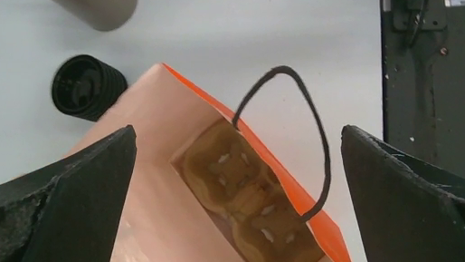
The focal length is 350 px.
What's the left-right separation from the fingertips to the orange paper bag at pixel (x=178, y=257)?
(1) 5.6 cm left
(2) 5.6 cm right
(1)
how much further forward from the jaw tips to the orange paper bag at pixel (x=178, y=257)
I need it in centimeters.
0.8 cm
